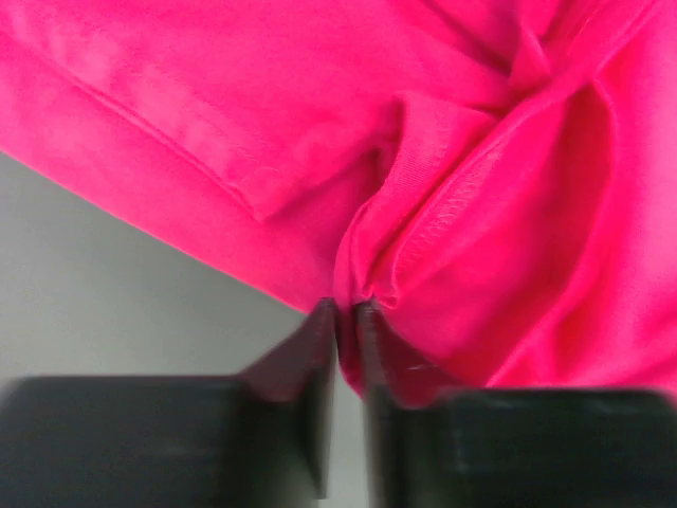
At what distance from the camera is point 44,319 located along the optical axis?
204 mm

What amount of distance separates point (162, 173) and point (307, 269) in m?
0.073

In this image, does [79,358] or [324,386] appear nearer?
[324,386]

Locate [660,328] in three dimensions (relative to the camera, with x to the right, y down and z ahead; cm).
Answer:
(10.6, 2.4, 13.5)

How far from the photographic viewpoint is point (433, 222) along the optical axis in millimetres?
136

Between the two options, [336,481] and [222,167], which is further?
[336,481]

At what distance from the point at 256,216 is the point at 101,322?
0.349 feet

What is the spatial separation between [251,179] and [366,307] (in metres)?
0.063

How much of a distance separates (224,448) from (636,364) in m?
0.152

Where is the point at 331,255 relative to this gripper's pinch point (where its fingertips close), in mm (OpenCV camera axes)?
(-5, -19, 10)

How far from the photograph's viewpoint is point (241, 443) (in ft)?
0.133

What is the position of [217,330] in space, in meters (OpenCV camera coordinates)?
(-0.057, 0.035, 0.189)

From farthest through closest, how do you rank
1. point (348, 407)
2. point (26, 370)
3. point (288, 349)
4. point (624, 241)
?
1. point (26, 370)
2. point (348, 407)
3. point (624, 241)
4. point (288, 349)

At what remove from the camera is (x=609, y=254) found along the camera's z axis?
0.132 m

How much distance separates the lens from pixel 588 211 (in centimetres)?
13.3

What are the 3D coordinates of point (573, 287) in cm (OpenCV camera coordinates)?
(7.7, 1.1, 13.5)

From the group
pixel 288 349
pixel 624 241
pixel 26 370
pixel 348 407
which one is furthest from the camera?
pixel 26 370

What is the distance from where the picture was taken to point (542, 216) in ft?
0.464

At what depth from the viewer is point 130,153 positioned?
0.171m

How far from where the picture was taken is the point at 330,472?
0.620 feet

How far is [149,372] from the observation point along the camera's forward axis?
0.199m

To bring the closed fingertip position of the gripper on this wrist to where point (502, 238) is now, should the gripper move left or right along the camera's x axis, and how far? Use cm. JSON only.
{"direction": "right", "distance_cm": 5.6}

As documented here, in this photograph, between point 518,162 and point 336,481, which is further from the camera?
point 336,481

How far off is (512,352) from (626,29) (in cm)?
10.5

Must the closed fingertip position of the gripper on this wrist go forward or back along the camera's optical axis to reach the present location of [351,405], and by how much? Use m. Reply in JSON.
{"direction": "forward", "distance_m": 0.032}

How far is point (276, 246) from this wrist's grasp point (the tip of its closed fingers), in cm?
3.8

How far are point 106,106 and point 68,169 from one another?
35 millimetres
